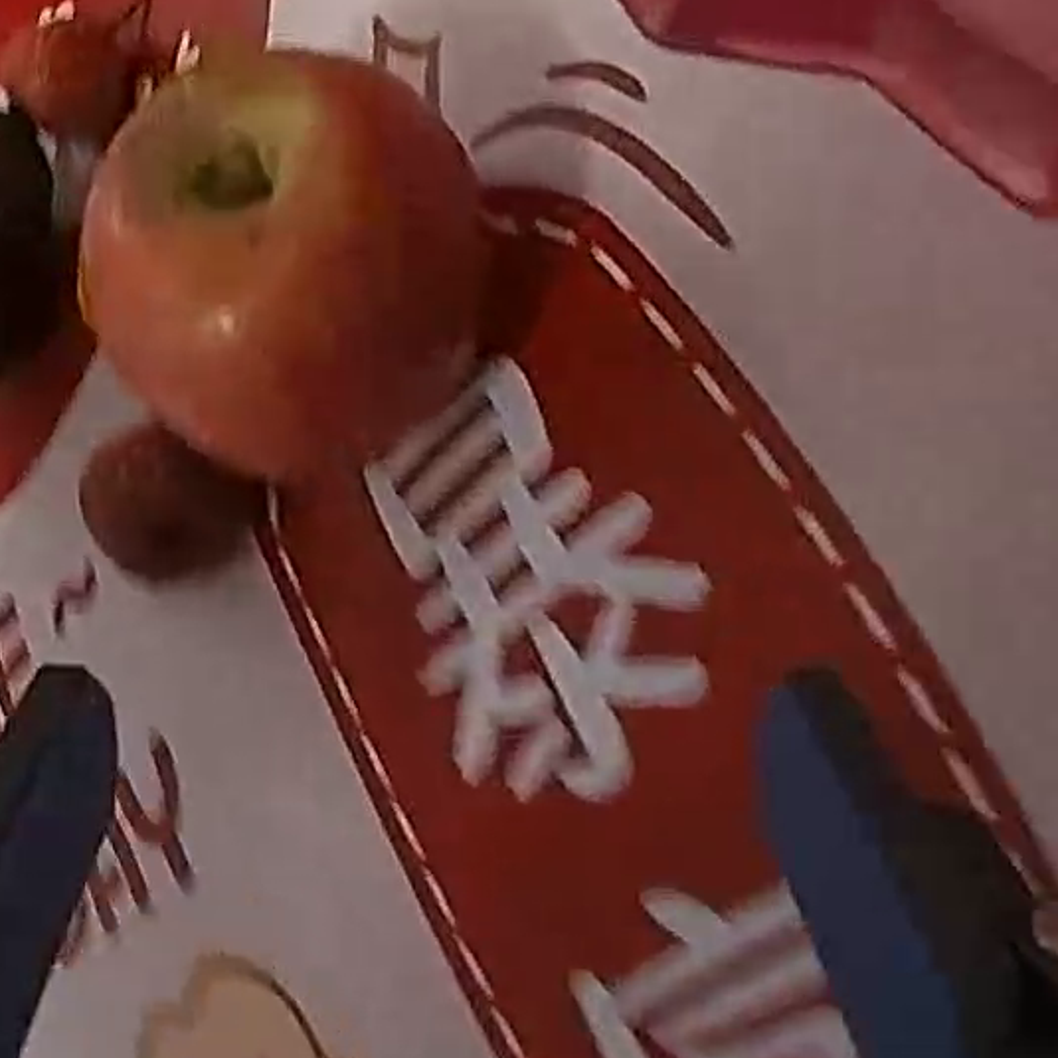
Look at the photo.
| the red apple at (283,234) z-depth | 0.162 m |
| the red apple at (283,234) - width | 0.061 m |
